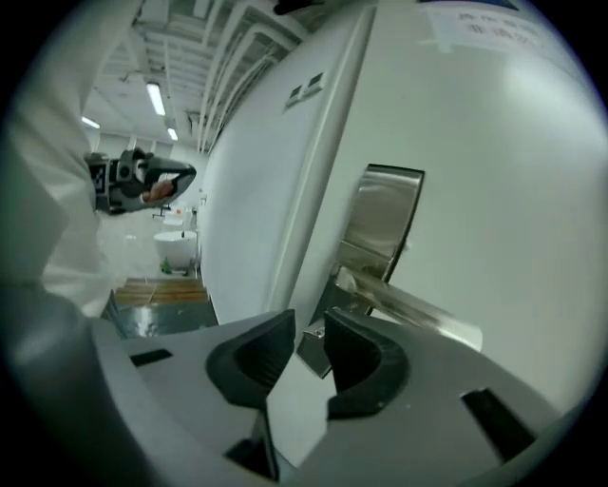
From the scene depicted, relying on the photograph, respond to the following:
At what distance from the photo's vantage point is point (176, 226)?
2.469m

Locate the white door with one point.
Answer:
(493,191)

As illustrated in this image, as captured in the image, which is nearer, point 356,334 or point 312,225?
point 356,334

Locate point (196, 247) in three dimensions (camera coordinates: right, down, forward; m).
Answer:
(-1.518, 0.103, 1.696)

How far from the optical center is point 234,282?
622 millimetres

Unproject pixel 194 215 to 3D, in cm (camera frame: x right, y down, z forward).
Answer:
(-256.7, -56.9, 278.0)

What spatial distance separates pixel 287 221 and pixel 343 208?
0.166 metres

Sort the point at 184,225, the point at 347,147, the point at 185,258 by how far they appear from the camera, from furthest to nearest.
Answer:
1. the point at 184,225
2. the point at 185,258
3. the point at 347,147

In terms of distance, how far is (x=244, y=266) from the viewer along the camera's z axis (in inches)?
21.18

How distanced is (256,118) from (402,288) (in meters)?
1.114

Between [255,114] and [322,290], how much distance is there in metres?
1.164

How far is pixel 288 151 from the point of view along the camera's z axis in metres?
0.389

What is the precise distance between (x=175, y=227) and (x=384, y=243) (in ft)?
12.231

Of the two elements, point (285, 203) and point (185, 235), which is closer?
point (285, 203)

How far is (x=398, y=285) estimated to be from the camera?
0.147 metres

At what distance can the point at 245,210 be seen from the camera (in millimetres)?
592

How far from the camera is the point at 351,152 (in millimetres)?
189

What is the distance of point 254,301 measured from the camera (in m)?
0.461
